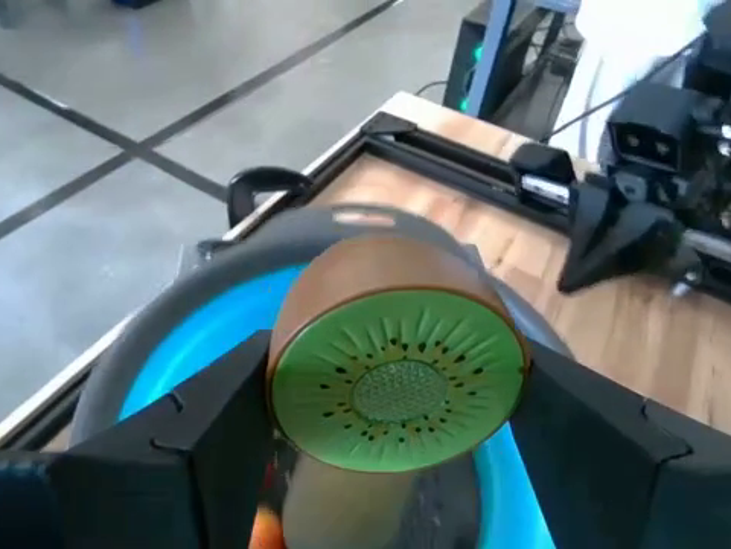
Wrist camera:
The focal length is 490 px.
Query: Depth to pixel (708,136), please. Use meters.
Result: It's roughly 0.345 meters from the lens.
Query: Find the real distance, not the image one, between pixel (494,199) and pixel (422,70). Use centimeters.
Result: Straight line: 233.1 centimeters.
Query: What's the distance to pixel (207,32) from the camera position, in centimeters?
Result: About 275.0 centimeters.
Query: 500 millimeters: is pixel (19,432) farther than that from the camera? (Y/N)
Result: N
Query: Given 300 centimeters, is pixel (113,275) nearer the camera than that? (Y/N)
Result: Y
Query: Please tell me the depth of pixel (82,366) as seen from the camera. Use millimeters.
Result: It's about 401 millimeters away.
